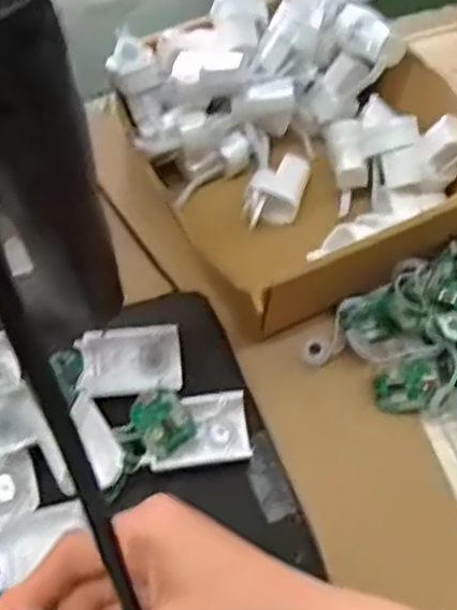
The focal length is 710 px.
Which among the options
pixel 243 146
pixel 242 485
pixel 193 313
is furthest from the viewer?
pixel 243 146

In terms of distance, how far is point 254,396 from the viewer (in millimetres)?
416

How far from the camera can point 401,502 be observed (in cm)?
39.8

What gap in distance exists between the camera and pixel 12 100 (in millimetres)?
193

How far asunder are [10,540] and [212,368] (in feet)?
0.456

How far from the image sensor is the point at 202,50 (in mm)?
449

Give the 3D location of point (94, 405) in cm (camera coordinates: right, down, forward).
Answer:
(-7.4, 5.4, 39.5)

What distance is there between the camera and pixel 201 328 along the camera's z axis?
435 millimetres

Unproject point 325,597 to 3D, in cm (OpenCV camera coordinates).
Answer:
(3.5, 10.6, 27.3)

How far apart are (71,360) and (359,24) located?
28.8cm

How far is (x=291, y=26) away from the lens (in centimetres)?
46.2

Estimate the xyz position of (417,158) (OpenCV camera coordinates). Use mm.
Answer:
(121, -94, 453)

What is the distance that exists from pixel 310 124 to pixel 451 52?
0.151 m

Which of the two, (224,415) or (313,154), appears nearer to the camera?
(224,415)

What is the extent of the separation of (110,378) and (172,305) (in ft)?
0.209

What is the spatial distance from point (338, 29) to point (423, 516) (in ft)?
1.021

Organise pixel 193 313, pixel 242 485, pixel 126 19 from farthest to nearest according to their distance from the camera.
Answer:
1. pixel 126 19
2. pixel 193 313
3. pixel 242 485

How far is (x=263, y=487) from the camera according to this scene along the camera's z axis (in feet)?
1.290

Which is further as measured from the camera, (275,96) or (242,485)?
(275,96)

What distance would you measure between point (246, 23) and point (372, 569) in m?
0.333

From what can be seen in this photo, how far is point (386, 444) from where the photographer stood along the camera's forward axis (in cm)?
41.1

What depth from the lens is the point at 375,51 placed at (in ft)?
1.496

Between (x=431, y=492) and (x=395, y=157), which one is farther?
(x=395, y=157)
